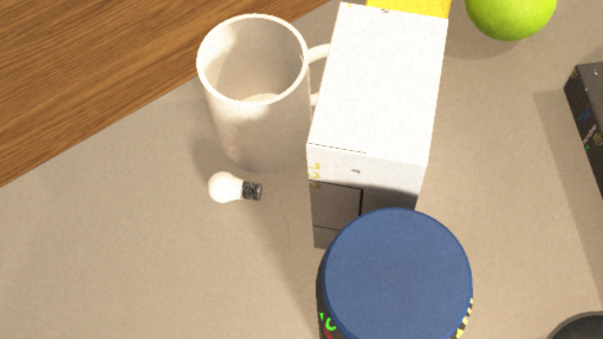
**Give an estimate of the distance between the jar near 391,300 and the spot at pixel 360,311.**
roughly 1.7 cm

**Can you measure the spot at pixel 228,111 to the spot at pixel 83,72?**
Approximately 98.1 cm.

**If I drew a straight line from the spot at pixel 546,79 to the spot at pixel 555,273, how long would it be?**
I get 16.8 cm.

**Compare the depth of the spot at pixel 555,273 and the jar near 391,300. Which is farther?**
My answer is the spot at pixel 555,273.

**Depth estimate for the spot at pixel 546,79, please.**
Maybe 57.3 cm.

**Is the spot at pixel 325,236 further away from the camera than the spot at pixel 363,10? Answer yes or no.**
Yes

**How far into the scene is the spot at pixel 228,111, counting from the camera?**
It's roughly 46.5 cm from the lens.

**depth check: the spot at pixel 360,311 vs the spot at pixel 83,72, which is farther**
It would be the spot at pixel 83,72.

